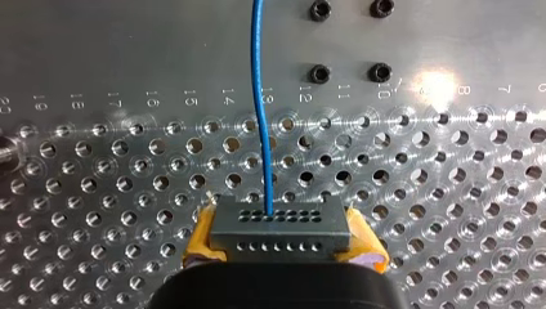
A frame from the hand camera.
The image puts the connector @ <277, 225> at a depth of 11 centimetres.
The 3D distance between point <121, 61> and the connector @ <277, 225> comes to 14 centimetres.
Comparing point <430, 128> and point <262, 251>, the more distant object is point <430, 128>.
The distance between the lens and point <188, 189> is 21 centimetres.
The range from the camera to point <121, 61> is 20 centimetres.
In the real scene, point <188, 189> and point <262, 251> are separated by 11 centimetres, point to point.
Measured point to point, point <430, 128> and point <488, 138> are 3 centimetres apart.
